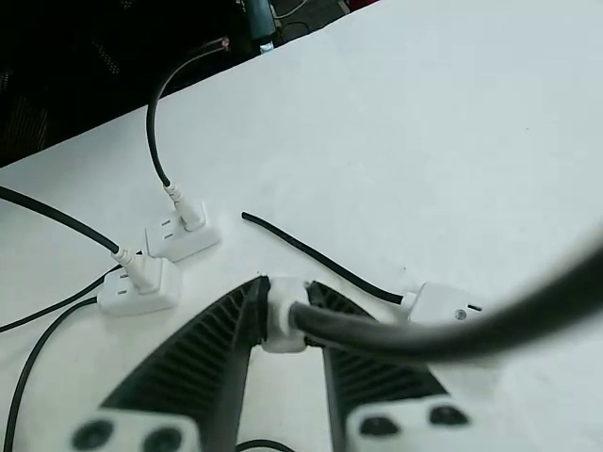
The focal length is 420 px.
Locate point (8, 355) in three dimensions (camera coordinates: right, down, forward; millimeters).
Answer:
(-213, 91, 298)

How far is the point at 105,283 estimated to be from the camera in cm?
28.3

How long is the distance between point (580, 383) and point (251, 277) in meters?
0.187

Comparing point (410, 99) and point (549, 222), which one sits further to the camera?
point (410, 99)

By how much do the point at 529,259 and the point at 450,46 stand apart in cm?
18.3

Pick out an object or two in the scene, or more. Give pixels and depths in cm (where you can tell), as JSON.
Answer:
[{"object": "white plug", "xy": [284, 325], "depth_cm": 12.3}, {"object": "short black cord", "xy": [311, 252]}]

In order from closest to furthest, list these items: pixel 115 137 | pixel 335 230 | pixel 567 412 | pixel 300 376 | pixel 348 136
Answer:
pixel 567 412 < pixel 300 376 < pixel 335 230 < pixel 348 136 < pixel 115 137

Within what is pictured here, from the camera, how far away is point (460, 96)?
0.994ft

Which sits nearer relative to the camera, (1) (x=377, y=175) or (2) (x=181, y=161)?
(1) (x=377, y=175)

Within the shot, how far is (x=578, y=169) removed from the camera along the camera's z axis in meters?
0.253

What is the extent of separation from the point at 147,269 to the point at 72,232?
4.80 inches

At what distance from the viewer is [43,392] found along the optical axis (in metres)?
0.276

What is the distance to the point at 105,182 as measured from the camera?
1.182ft

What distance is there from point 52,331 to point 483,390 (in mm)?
280

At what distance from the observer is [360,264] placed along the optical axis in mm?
260

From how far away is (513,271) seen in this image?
23.4 cm

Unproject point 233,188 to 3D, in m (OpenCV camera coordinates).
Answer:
(-0.058, -0.028, 0.318)

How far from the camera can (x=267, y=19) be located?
0.545 meters
